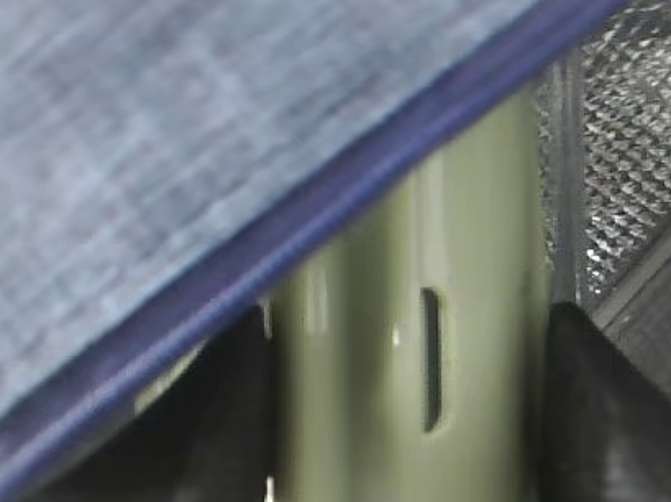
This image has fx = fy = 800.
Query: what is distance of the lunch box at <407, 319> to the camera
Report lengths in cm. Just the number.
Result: 9.4
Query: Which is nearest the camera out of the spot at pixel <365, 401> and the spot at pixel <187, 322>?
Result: spot at pixel <187, 322>
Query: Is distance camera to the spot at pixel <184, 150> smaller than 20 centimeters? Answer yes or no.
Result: yes
